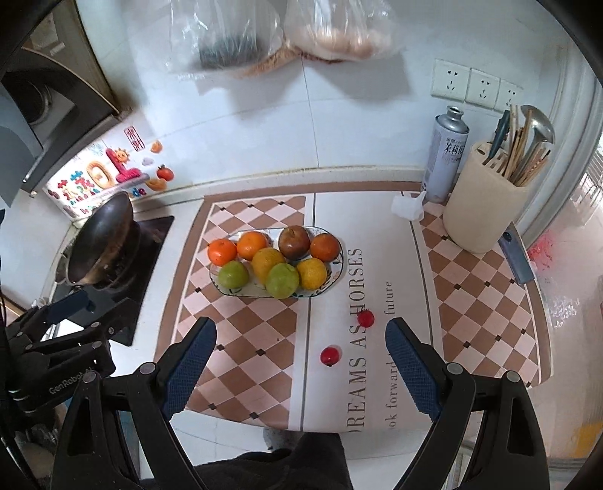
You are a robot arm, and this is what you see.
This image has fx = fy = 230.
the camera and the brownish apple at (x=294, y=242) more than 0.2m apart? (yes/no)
yes

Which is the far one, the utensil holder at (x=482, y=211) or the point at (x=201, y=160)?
the point at (x=201, y=160)

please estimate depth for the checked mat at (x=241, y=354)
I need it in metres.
~0.396m

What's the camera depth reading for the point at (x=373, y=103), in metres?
~0.396m

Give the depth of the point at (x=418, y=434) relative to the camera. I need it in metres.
~0.773m

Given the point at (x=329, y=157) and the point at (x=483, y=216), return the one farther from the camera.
the point at (x=329, y=157)

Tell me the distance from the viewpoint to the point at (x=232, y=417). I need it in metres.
~0.331m

